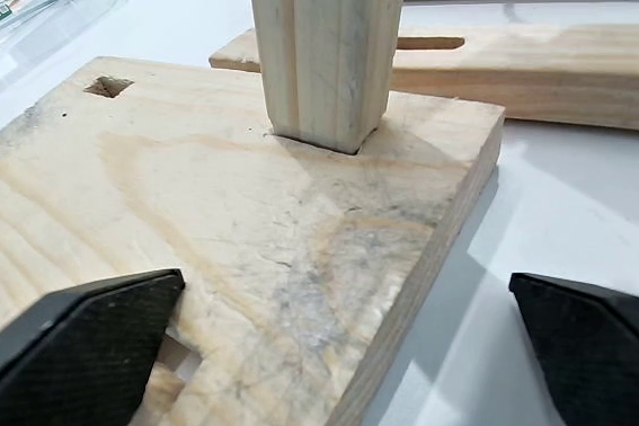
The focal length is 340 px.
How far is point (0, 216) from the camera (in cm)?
11.7
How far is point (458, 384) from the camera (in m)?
0.09
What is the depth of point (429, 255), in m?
0.09
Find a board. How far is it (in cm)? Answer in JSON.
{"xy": [626, 77], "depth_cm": 11.5}
